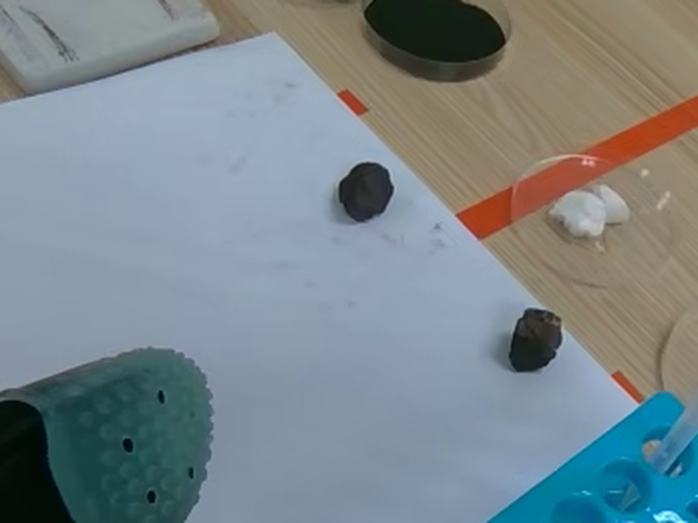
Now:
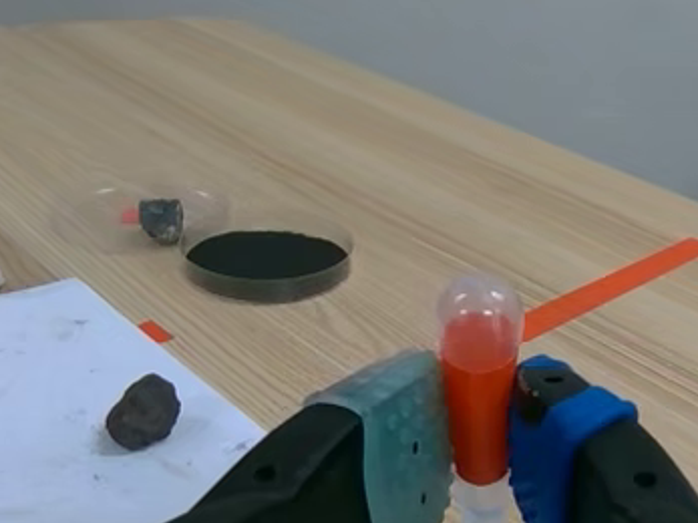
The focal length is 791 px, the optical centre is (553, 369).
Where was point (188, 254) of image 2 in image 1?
[364, 14]
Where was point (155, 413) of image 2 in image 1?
[376, 194]
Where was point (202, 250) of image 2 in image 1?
[376, 11]
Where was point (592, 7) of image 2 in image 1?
out of view
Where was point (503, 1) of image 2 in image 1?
out of view
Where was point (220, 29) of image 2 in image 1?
out of view
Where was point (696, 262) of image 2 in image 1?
out of view
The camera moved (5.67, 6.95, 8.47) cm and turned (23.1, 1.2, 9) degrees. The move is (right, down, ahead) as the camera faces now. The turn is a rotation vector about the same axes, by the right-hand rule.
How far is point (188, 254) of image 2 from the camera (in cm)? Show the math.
Same point in image 1: (364, 14)
Lens distortion: small
Without the rotation = (364, 14) rotated by (-23.1, -1.2, -9) degrees = (337, 384)
Parallax in x = 337 - 188 = 149 px
Pixels from centre = 337 - 553 = -216 px
Depth = (focal length * move right - pixels from centre * move ahead) / parallax = (791 * 5.67 - (-216) * 8.47) / 149 = (4484.97 - (-1829.52)) / 149 = 6314.49 / 149 = 42.4 cm
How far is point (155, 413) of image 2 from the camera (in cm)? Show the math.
Same point in image 1: (376, 194)
Lens distortion: small
Without the rotation = (376, 194) rotated by (-23.1, -1.2, -9) degrees = (358, 548)
Parallax in x = 358 - 155 = 203 px
Pixels from centre = 358 - 553 = -195 px
Depth = (focal length * move right - pixels from centre * move ahead) / parallax = (791 * 5.67 - (-195) * 8.47) / 203 = (4484.97 - (-1651.65)) / 203 = 6136.62 / 203 = 30.2 cm
